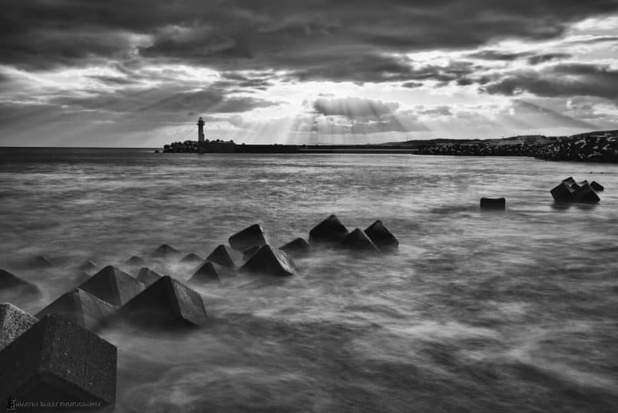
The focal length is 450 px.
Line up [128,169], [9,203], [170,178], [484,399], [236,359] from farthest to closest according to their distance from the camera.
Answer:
[128,169] → [170,178] → [9,203] → [236,359] → [484,399]

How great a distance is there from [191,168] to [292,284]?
155 feet

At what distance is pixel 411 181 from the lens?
2906 centimetres

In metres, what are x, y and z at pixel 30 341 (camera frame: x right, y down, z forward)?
(-1.56, 0.76, 2.53)

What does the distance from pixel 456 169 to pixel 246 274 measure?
4180 cm

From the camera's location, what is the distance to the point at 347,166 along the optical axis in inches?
2330

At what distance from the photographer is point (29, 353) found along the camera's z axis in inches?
98.0

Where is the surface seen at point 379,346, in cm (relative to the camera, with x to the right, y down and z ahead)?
(66, 130, 422)

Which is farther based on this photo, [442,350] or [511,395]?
[442,350]

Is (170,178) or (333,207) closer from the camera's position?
(333,207)

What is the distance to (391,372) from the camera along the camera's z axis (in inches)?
145

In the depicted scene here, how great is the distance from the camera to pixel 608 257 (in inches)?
316

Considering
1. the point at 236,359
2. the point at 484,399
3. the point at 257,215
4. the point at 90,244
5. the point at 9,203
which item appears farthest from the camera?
the point at 9,203

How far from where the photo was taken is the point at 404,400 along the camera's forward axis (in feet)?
10.6

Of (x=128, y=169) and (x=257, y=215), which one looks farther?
(x=128, y=169)

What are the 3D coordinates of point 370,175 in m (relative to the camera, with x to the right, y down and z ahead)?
(4.91, -2.45, 36.19)

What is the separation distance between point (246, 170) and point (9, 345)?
148 feet

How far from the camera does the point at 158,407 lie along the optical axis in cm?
313

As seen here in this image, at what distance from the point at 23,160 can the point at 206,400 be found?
276ft

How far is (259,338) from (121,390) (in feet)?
4.74

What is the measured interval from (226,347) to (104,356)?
1534 mm

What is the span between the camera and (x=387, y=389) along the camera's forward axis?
338 centimetres

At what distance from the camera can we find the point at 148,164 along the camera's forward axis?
213 ft
